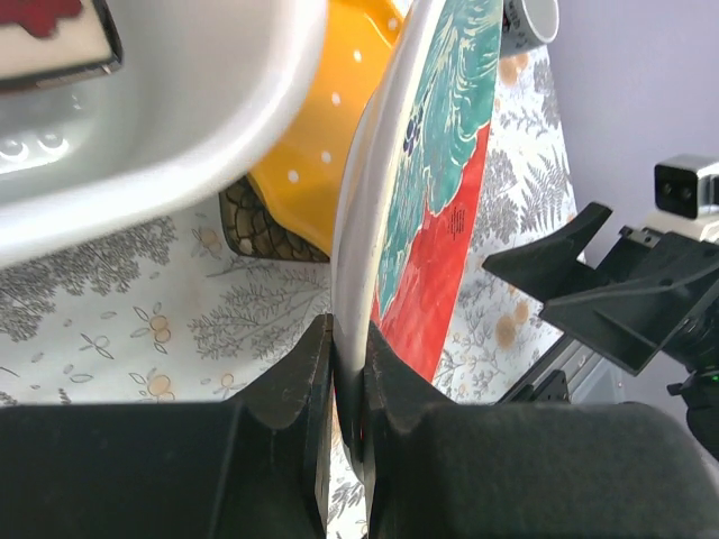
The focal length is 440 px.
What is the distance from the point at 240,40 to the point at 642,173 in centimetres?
60.1

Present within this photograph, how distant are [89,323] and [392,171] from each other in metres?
0.203

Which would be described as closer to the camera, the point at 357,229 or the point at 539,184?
the point at 357,229

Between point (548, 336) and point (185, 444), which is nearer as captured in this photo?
point (185, 444)

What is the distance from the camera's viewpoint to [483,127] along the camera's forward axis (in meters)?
0.220

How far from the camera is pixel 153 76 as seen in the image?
0.704 feet

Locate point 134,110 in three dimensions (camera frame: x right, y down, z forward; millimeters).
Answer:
(-114, -86, 231)

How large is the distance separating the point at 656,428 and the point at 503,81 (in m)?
0.543

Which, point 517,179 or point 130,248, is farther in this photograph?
point 517,179

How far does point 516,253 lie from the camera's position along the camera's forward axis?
1.212 ft

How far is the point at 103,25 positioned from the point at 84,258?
0.381ft

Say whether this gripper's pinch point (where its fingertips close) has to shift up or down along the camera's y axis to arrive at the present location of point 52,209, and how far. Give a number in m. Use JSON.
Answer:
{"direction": "up", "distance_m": 0.034}

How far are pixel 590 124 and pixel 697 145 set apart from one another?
12.7 centimetres

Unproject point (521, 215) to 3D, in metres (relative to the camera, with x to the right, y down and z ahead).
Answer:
(0.204, -0.070, 0.523)

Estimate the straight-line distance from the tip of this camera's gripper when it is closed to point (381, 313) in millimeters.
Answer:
26

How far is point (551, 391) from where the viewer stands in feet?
1.801

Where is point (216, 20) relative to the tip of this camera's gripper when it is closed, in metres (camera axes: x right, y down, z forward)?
(-0.051, -0.116, 0.021)

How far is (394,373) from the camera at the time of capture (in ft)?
0.310

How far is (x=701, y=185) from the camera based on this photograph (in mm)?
314

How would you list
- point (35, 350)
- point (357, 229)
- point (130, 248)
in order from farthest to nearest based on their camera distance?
point (130, 248) > point (35, 350) > point (357, 229)

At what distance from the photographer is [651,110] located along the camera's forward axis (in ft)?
1.798

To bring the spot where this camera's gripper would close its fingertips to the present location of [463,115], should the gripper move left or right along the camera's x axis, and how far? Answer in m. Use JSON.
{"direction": "right", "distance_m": 0.052}

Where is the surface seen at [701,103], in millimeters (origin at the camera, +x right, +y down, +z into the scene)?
(412, -200, 512)

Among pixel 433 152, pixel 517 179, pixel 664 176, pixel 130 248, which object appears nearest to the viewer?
pixel 433 152

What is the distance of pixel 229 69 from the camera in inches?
6.39

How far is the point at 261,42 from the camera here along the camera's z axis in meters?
0.152

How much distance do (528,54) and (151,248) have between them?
50.8cm
